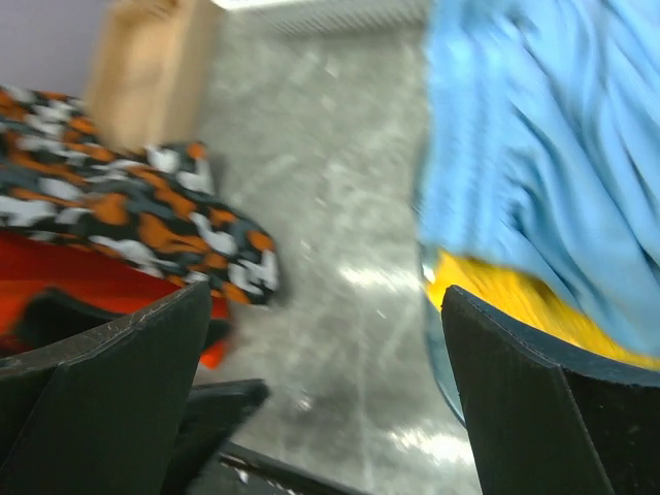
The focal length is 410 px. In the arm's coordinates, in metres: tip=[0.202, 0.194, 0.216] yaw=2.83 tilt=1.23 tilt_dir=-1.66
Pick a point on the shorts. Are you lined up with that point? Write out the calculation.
Shorts: at (150, 206)
Spot straight below the gripper: (437, 324)
Offset right in the picture ≈ -0.245 m
Offset up in the picture ≈ 0.113 m
Picture right, in the arm's axes = (cos(yaw), sin(yaw)) = (cos(2.83), sin(2.83)) = (-0.952, 0.307)
Picture up, in the arm's axes = (-sin(yaw), cos(yaw)) = (-0.307, -0.952)
Move = offset right × picture right + offset up × picture up = -0.245 × (-0.952, 0.307) + 0.113 × (-0.307, -0.952) = (0.199, -0.183) m
Goal = tip + move = (0.202, 0.194) + (0.199, -0.183) = (0.401, 0.011) m
Length of the move = √(0.199² + (-0.183)²) = 0.270 m
Lined up (within 0.02 m)? 0.270 ≥ 0.02, so no
